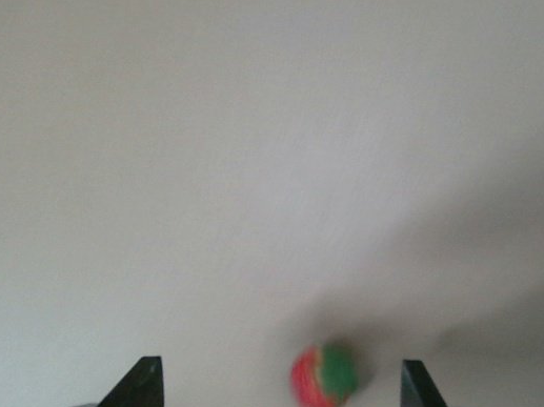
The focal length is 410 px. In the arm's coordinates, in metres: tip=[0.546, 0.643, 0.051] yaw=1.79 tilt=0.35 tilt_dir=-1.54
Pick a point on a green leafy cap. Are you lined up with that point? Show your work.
Green leafy cap: pixel (339, 370)
Spot straight below the gripper: (324, 327)
Offset right in the picture ~ 0.010 m
Offset up in the picture ~ -0.019 m
Picture right, in the arm's axes = (cos(yaw), sin(yaw)) = (cos(1.79), sin(1.79)) = (-0.217, 0.976)
Picture up, in the arm's axes = (-sin(yaw), cos(yaw)) = (-0.976, -0.217)
Move = offset right * picture right + offset up * picture up = 0.010 * (-0.217, 0.976) + (-0.019) * (-0.976, -0.217) = (0.016, 0.014) m
New position = tip + move = (0.546, 0.643) + (0.016, 0.014) = (0.562, 0.657) m
Distance to move = sqrt(0.016**2 + 0.014**2) = 0.021 m
Lined up (within 0.02 m)? 0.021 >= 0.02, so no
